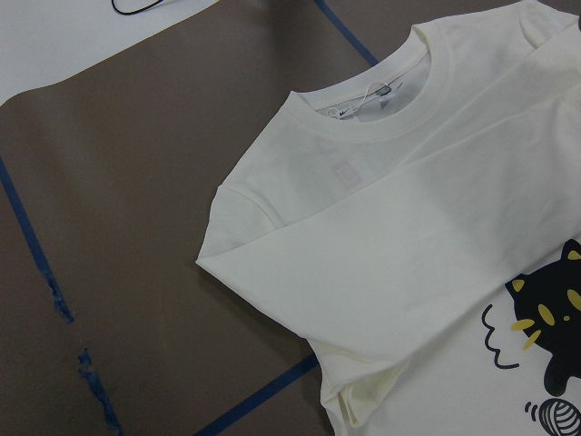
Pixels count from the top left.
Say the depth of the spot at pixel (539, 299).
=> approx. 14.4 in
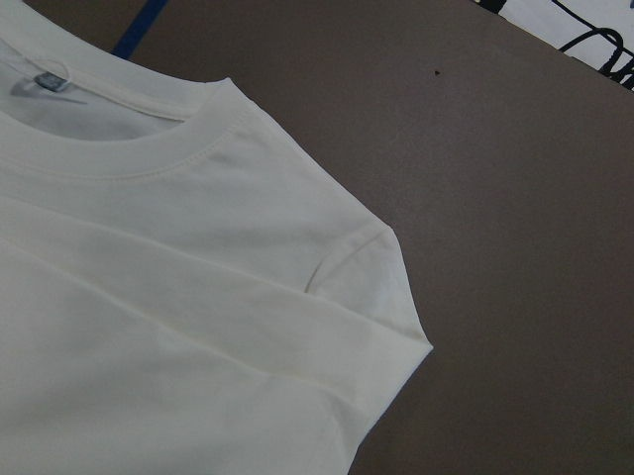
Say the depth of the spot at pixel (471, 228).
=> approx. 11.9 in
